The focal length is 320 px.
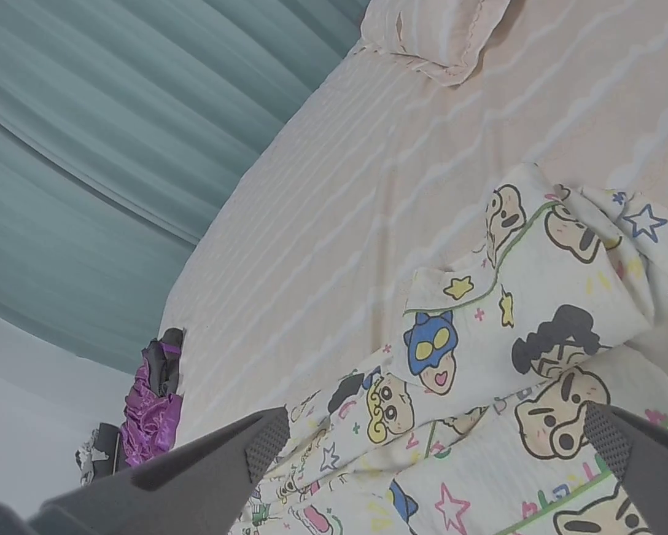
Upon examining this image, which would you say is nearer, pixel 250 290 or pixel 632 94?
pixel 632 94

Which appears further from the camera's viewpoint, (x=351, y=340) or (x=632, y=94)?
(x=351, y=340)

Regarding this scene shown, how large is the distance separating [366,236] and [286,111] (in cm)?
132.2

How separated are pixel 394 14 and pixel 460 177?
1.502ft

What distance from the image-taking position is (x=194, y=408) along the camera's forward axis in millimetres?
627

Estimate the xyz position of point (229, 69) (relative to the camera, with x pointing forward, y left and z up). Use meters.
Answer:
(1.299, 0.508, 0.856)

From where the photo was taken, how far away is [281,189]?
748mm

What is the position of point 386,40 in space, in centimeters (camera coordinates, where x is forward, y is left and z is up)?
(58.8, -8.6, 48.8)

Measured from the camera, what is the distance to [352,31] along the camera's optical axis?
126.4 centimetres

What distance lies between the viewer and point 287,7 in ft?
3.81

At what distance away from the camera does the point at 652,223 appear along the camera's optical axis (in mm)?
120

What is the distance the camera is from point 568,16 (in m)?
0.23

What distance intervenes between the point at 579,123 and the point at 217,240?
1150 mm

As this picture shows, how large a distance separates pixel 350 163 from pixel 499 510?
471 millimetres

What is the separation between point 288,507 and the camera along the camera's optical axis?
0.26 meters

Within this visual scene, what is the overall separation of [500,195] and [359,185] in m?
0.28

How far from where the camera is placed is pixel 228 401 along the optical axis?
0.49 m

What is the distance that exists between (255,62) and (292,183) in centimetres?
97.4

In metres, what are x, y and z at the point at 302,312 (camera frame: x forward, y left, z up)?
(0.403, 0.040, -0.056)

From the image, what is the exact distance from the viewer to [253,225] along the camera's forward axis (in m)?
0.81

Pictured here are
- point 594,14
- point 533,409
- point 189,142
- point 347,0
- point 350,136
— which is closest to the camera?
point 533,409

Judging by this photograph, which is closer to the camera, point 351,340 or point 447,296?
point 447,296

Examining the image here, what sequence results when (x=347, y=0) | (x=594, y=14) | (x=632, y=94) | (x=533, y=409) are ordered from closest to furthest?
(x=533, y=409), (x=632, y=94), (x=594, y=14), (x=347, y=0)
